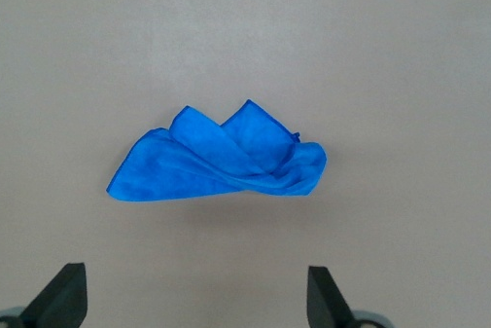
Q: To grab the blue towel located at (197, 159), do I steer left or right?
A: left
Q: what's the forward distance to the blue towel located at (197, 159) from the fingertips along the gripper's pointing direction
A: 380 mm
